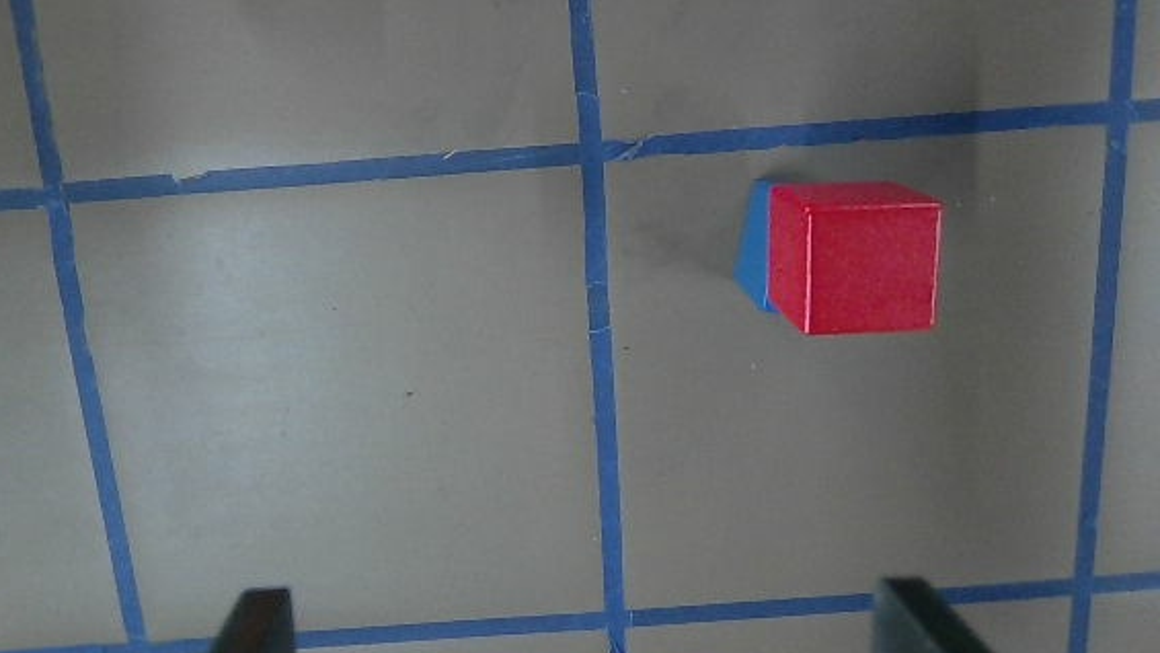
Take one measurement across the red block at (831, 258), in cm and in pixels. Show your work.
Real size ≈ 6.3 cm
Endpoints: (770, 258), (939, 258)
Size in the image = 939 - 770 = 169 px
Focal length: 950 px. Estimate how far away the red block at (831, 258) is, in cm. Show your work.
Depth = focal length · real size / size in the image = 950 · 6.3 / 169 = 35.4 cm
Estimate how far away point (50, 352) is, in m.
0.454
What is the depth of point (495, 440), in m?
0.464
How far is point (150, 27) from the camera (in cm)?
41.9
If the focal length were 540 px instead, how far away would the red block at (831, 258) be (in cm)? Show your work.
Depth = focal length · real size / size in the image = 540 · 6.3 / 169 = 20.1 cm
